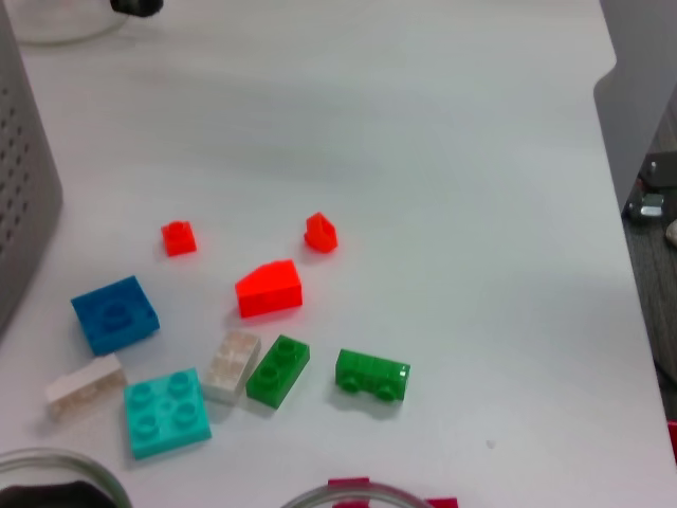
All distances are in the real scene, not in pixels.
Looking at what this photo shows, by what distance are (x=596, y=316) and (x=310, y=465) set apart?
15.8cm

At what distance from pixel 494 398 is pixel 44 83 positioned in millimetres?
387

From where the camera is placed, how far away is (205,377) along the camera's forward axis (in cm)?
27.8

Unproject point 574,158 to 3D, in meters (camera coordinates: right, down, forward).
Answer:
(0.153, -0.063, 0.407)

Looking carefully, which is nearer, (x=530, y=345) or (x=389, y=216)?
(x=530, y=345)

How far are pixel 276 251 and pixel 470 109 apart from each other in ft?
0.617

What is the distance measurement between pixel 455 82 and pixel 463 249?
0.176 meters

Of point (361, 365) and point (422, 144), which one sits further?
point (422, 144)

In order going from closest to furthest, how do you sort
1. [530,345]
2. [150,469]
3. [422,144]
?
[150,469] → [530,345] → [422,144]

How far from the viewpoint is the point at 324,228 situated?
35.2cm

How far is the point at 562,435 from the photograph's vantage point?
272mm

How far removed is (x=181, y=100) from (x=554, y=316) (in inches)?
11.54

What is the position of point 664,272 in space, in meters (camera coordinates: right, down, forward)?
(0.705, 0.030, 1.378)

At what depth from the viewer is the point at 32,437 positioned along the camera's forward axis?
0.271m

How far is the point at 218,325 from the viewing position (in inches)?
12.32

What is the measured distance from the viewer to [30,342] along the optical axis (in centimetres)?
30.6

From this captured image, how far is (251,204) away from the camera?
0.377 m

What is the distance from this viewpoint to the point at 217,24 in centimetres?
54.0

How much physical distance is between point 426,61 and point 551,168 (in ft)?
0.489

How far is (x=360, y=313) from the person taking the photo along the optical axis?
0.318m

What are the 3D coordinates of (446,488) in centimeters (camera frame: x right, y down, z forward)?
(4.5, 9.1, 25.5)

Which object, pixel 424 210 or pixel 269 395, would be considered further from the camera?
pixel 424 210

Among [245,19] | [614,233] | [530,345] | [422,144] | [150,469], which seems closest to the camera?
[150,469]
